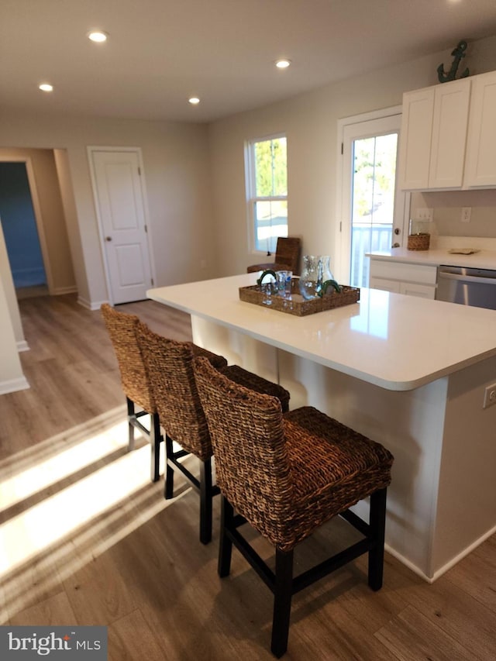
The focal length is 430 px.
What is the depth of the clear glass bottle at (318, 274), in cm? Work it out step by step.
Endpoints: (312, 255), (312, 298)
Actual span: about 20.6 cm
Apparent span = 298 - 255 = 43 px
Distance = focal length * actual span / apparent span = 430 * 20.6 / 43 = 206.0 cm
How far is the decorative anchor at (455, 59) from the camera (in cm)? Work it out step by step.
Endpoints: (459, 41), (459, 78)
Actual span: about 28.8 cm
Apparent span = 78 - 41 = 37 px
Distance = focal length * actual span / apparent span = 430 * 28.8 / 37 = 334.7 cm
